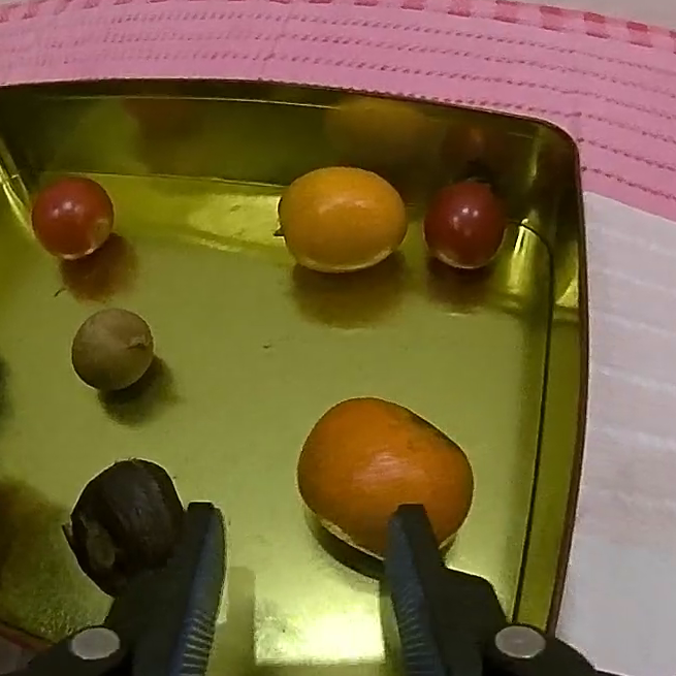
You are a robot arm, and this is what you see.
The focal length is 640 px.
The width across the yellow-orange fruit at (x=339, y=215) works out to 3.9 centimeters.
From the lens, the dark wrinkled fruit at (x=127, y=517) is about 13.6 centimeters away.
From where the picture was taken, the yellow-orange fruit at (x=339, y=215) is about 18.9 centimeters away.
